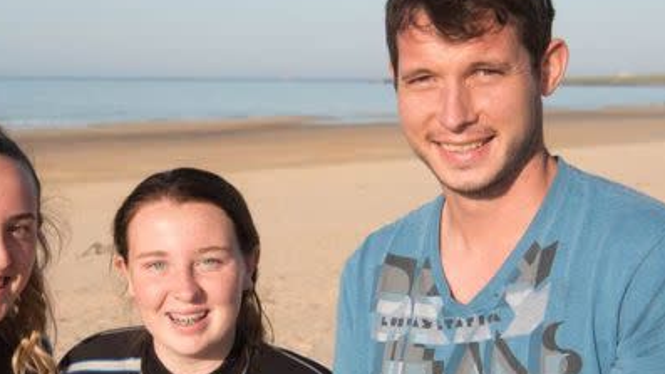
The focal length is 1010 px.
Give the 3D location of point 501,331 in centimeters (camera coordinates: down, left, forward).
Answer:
(30, -36, 217)

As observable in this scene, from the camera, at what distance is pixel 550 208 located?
2.25m

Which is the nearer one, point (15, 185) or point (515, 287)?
point (515, 287)

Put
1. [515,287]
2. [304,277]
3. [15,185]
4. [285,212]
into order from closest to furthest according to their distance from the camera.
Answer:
[515,287]
[15,185]
[304,277]
[285,212]

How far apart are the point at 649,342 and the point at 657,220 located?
9.5 inches

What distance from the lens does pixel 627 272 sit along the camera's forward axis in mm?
2037

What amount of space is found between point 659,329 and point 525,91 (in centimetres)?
62

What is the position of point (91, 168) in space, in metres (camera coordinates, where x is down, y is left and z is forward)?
(-0.43, 5.65, 23.45)

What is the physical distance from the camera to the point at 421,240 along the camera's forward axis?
2.43m

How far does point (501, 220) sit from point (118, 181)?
60.3 feet

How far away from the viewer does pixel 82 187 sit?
19.0m

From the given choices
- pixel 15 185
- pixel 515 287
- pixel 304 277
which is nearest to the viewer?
pixel 515 287

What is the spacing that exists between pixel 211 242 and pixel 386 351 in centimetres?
109

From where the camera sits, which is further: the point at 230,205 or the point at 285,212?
the point at 285,212

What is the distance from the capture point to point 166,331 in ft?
10.6

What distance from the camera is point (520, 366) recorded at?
214 centimetres

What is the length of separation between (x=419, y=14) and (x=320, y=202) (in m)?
14.6

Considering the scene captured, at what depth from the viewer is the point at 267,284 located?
10899mm

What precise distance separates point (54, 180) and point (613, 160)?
501 inches

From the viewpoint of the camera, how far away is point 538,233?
7.29 feet

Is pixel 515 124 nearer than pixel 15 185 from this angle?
Yes

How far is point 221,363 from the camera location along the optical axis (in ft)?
10.9

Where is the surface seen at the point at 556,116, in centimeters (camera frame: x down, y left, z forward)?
(-345, -1100, 5071)
